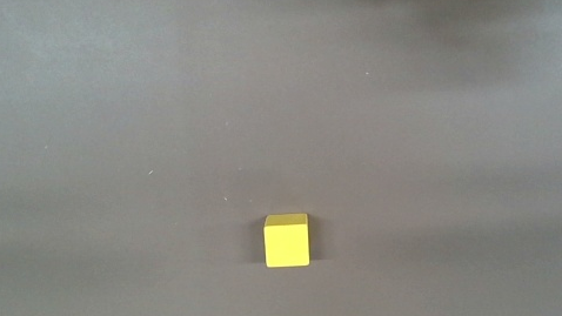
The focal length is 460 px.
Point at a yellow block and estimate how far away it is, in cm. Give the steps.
Pixel: (287, 241)
Edge pixels: (263, 240), (309, 240)
Size in pixels = 309 - 263 = 46 px
True size ≈ 5.1 cm
Depth = focal length * true size / size in pixels = 460 * 5.1 / 46 = 51.0 cm
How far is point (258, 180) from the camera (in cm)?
54.9
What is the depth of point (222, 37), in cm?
51.7
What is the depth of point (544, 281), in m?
0.563
